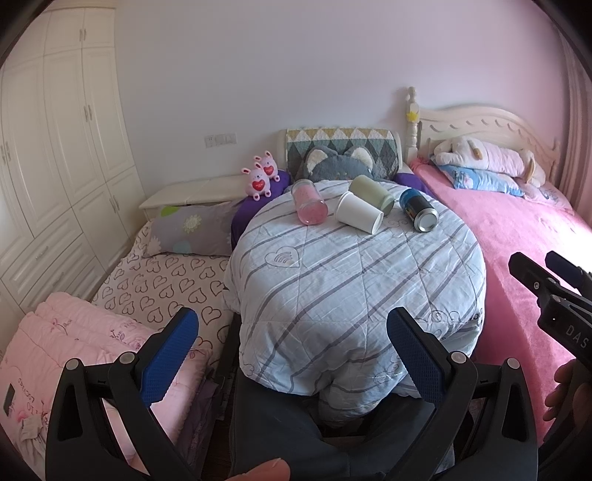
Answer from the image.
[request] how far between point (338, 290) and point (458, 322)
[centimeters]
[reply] 21.5 centimeters.
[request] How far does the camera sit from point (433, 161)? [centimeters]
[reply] 120.5 centimeters.
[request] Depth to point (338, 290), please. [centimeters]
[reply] 35.2 centimeters.
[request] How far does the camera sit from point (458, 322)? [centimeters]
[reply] 28.1 centimeters.
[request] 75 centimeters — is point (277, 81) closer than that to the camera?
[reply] No.
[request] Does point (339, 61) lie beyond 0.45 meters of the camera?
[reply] Yes.
